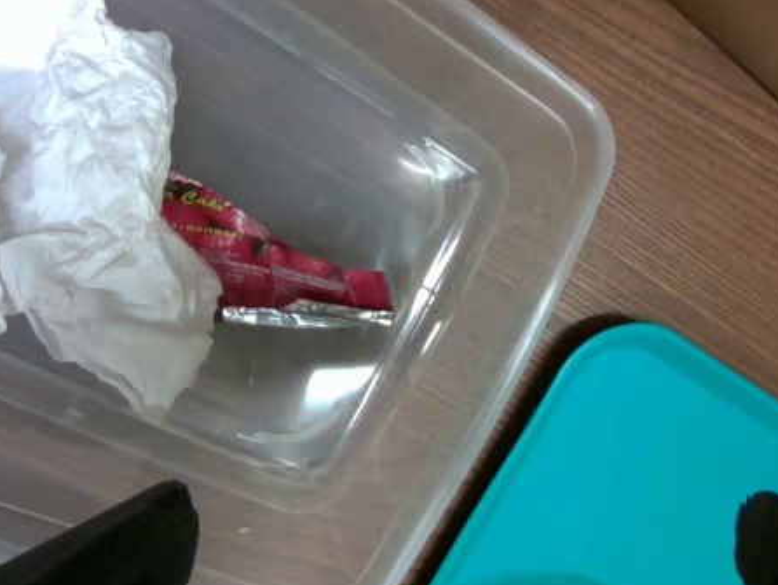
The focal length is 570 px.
(1) to reach the crumpled napkin at (75, 206) the gripper should move how much each direction in its frame
Round it. Spell it out.
Solution: thirteen centimetres to the left; two centimetres up; twelve centimetres forward
(2) Determine whether the gripper is lined up with the red sauce packet at (267, 266) to a tolerance of 3 centimetres. Answer yes or no.
Solution: no
(3) Along the approach vector, what's the offset from the TCP to the red sauce packet at (267, 266)? Round it. Spell it out.
Solution: fourteen centimetres
